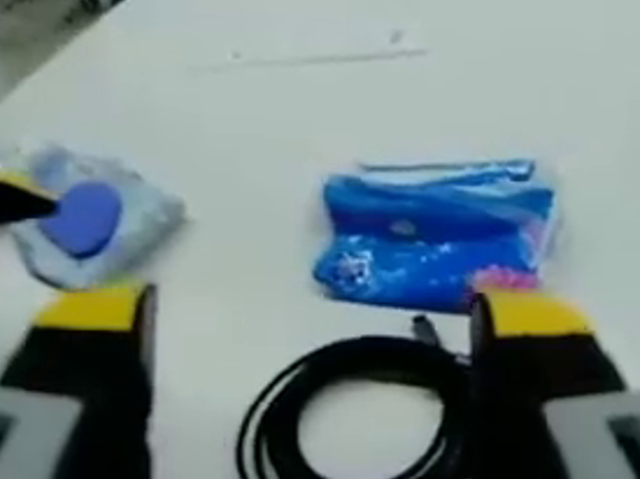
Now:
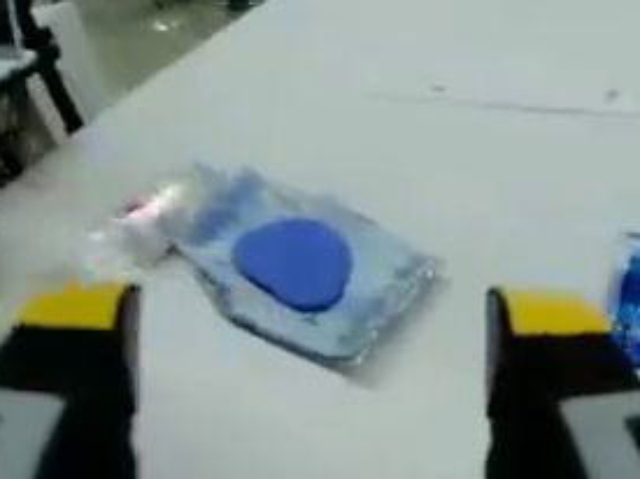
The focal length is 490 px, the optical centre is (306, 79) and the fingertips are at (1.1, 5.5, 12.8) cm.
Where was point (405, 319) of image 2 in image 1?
[148, 255]
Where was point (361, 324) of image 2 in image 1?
[109, 262]
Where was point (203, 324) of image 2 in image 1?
[14, 280]
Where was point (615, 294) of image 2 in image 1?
[324, 225]
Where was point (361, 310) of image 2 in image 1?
[114, 251]
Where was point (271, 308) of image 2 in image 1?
[57, 258]
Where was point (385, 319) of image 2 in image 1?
[127, 257]
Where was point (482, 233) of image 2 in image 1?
[230, 178]
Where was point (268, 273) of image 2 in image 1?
[59, 230]
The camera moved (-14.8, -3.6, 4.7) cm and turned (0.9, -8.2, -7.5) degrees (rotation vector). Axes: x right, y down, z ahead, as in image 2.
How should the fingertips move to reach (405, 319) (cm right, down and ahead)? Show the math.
In image 1: (148, 255)
Lens distortion: too large to triangulate
Depth ≈ 29.7 cm
Right of the camera ≈ 6.7 cm
Down from the camera ≈ 16.2 cm
From the fingertips = (right, down, depth) − fingertips = (6.7, 16.2, 29.7) − (1.1, 5.5, 12.8) = (5.6, 10.7, 16.9) cm
If I closed now, would that point be between the fingertips? no
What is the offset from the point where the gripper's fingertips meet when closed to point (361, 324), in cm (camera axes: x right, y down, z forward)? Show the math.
In image 1: (109, 262)
Lens distortion: too large to triangulate
Depth ≈ 29.2 cm
Right of the camera ≈ 3.6 cm
Down from the camera ≈ 16.1 cm
From the fingertips = (right, down, depth) − fingertips = (3.6, 16.1, 29.2) − (1.1, 5.5, 12.8) = (2.5, 10.6, 16.4) cm
If I closed now, would that point be between the fingertips? no
